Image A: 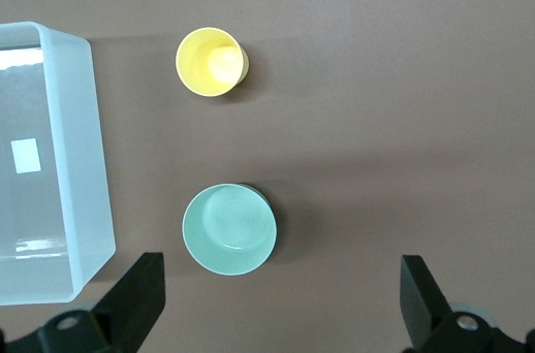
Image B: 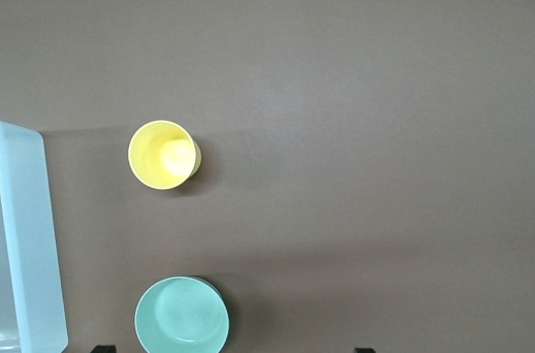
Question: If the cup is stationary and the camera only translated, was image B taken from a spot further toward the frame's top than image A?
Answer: Yes

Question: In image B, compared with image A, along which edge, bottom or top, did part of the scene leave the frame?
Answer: Bottom

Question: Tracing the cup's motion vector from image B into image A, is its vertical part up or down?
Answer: Up

